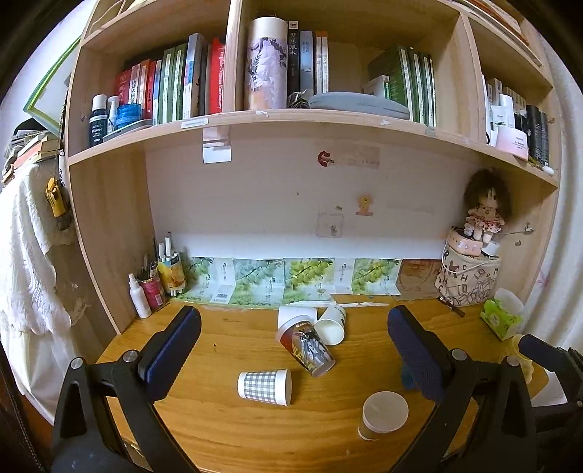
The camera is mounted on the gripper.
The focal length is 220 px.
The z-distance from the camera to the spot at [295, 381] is 37.3 cm.
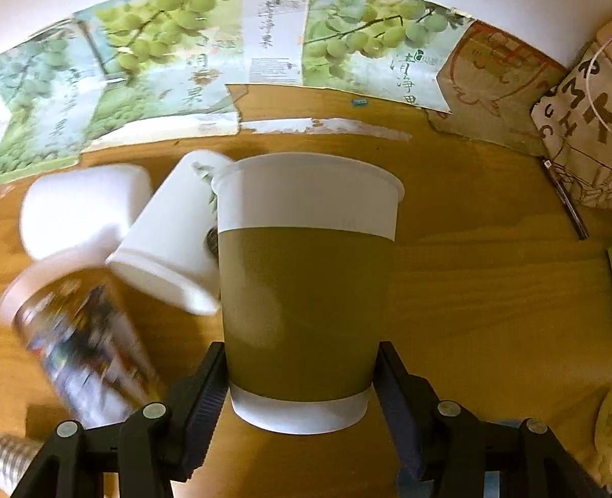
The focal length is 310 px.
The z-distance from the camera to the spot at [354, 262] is 8.7 cm.
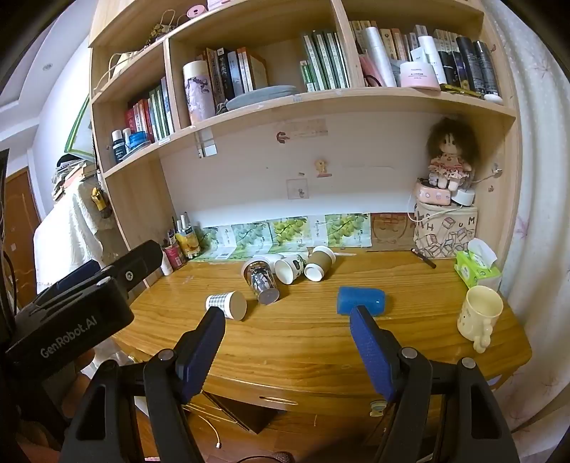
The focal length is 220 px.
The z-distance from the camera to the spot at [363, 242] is 71.8 cm.
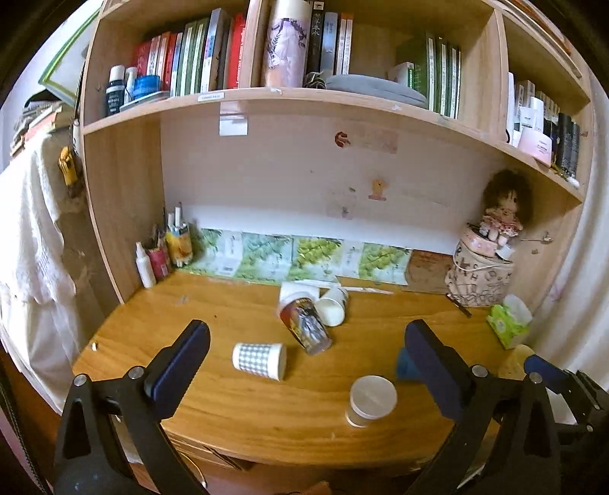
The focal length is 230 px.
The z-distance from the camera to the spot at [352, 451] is 26.1 cm.
